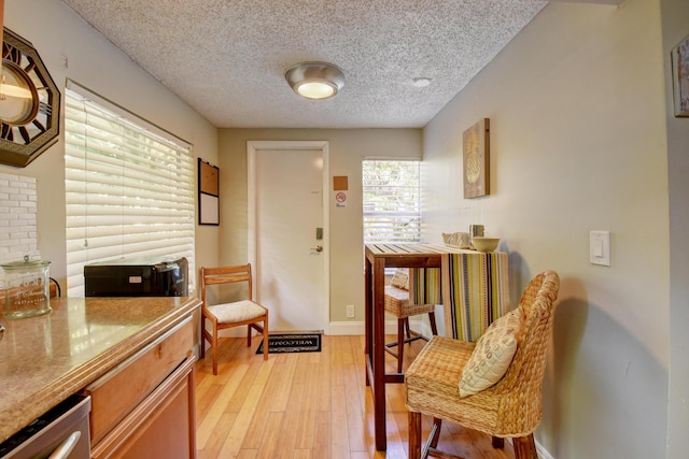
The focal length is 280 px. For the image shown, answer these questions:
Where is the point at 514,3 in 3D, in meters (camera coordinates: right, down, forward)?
(0.76, -1.01, 1.27)

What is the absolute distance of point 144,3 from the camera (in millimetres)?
1275

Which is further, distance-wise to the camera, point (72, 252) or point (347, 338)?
point (347, 338)

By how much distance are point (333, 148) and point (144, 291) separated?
2.14m

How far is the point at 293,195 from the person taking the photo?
3.01 metres

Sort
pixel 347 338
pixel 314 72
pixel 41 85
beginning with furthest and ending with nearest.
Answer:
pixel 347 338
pixel 314 72
pixel 41 85

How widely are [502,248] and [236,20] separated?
1846mm

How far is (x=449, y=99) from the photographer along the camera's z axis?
2.27 metres

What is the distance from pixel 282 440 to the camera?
5.13ft

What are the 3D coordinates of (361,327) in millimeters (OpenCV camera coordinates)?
(176, 1034, 2980)

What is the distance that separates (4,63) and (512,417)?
2.23 metres

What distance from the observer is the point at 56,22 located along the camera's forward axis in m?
1.24

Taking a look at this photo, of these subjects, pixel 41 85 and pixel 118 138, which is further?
pixel 118 138

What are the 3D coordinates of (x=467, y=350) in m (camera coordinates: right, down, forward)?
(0.62, 0.61, 1.41)

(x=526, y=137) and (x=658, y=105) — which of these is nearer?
(x=658, y=105)

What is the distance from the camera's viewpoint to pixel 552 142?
127cm

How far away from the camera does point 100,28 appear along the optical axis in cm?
144

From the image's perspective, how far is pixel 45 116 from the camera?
1.17 meters

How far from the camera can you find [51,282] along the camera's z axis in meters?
1.17

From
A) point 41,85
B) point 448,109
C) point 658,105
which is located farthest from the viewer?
point 448,109

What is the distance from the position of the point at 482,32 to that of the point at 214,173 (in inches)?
96.1

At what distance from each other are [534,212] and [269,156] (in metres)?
2.45

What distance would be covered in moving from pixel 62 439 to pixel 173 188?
6.32 ft
